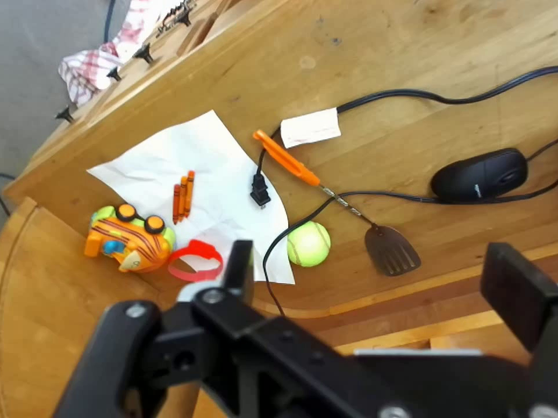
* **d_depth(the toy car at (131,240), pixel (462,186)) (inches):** 4.4
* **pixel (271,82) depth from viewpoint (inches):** 18.2
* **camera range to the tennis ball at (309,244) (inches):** 22.3
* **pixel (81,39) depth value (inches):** 56.3
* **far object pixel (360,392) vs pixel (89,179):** pixel (89,179)
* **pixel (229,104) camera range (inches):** 19.2
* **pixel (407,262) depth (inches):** 23.6
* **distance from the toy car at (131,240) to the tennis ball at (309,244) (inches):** 10.0
